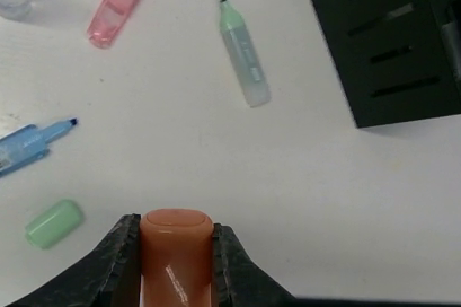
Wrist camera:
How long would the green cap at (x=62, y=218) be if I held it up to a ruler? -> Around 4.5 centimeters
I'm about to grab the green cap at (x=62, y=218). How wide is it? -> Around 2.4 centimeters
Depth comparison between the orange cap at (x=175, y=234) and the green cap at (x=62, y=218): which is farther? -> The green cap
